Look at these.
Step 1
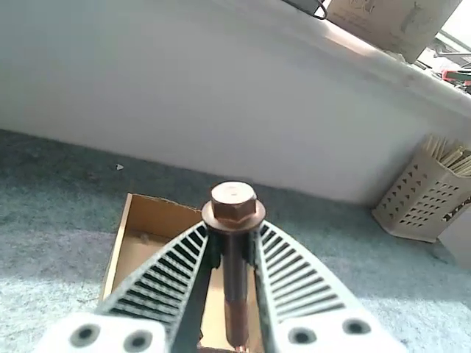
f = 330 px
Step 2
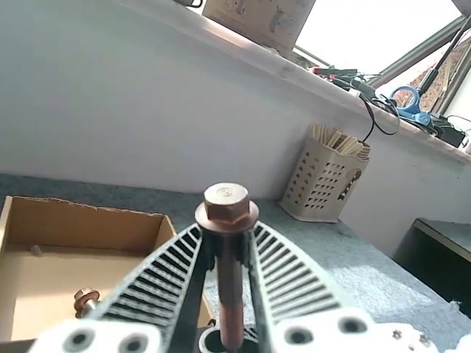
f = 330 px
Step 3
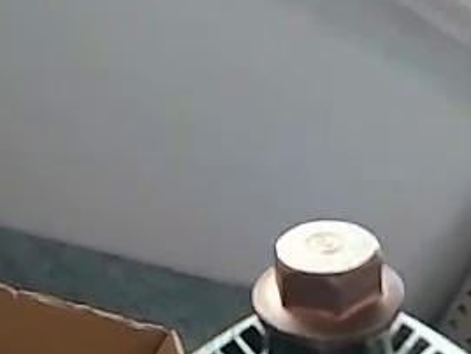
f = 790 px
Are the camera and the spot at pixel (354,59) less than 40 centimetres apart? no
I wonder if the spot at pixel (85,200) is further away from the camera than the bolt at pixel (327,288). yes
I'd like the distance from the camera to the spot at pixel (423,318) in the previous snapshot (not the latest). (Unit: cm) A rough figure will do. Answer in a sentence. The distance between the camera and the spot at pixel (423,318) in the previous snapshot (not the latest) comes out to 50 centimetres.
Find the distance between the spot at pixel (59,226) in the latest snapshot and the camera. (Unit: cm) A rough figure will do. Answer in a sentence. The distance between the lens and the spot at pixel (59,226) in the latest snapshot is 51 centimetres.
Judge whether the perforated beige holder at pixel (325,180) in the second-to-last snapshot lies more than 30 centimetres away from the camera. yes
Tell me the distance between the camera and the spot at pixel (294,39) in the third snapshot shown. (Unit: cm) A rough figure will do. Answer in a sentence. The camera depth at the spot at pixel (294,39) in the third snapshot shown is 50 centimetres.
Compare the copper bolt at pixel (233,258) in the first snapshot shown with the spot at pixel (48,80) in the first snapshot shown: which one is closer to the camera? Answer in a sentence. Comparing how far the copper bolt at pixel (233,258) in the first snapshot shown and the spot at pixel (48,80) in the first snapshot shown are from the camera, the nearer is the copper bolt at pixel (233,258) in the first snapshot shown.
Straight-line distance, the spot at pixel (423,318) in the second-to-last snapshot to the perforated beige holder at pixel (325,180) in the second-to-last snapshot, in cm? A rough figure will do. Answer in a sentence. The spot at pixel (423,318) in the second-to-last snapshot and the perforated beige holder at pixel (325,180) in the second-to-last snapshot sit about 26 centimetres from each other.
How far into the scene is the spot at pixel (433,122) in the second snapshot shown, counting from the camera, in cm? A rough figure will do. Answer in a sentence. The distance between the lens and the spot at pixel (433,122) in the second snapshot shown is 73 centimetres.
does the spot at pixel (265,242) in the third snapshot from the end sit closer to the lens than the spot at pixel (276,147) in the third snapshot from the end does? yes
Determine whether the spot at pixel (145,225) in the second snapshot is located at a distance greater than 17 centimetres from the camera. yes
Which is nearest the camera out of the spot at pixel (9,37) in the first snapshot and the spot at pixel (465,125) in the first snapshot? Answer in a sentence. Between the spot at pixel (465,125) in the first snapshot and the spot at pixel (9,37) in the first snapshot, the nearer to the camera turns out to be the spot at pixel (9,37) in the first snapshot.
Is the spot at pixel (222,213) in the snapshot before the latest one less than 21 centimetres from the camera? yes
